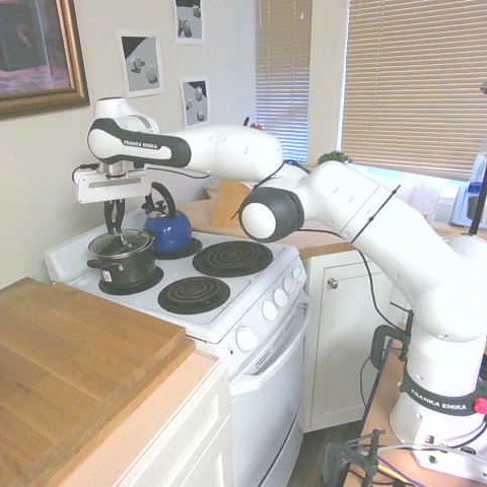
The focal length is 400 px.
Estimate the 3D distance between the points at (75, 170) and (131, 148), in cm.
23.5
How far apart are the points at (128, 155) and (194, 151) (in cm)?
14.6
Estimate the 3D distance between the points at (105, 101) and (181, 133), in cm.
25.5
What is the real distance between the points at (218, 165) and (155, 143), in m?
0.133
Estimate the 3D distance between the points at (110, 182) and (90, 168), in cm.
5.8
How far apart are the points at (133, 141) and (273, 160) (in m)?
0.285
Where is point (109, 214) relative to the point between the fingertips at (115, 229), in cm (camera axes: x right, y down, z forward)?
-0.8, -3.9, -4.0
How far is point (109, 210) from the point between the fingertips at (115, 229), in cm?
6.7
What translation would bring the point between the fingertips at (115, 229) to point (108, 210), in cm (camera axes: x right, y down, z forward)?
-1.0, -5.0, -4.6
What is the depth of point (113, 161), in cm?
86.8
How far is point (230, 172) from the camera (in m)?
0.784
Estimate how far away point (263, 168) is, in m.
0.744
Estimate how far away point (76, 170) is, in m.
0.996
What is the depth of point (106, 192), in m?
1.039
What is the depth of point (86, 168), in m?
1.006
